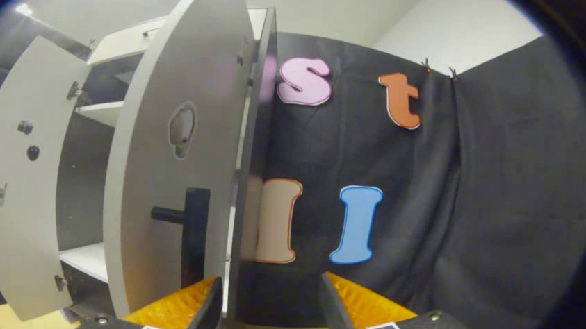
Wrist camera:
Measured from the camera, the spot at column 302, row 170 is 29 inches away.
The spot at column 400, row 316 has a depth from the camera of 3 inches.
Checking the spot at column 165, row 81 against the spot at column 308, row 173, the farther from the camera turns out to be the spot at column 308, row 173.
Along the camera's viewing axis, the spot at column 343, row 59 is 33 inches out.
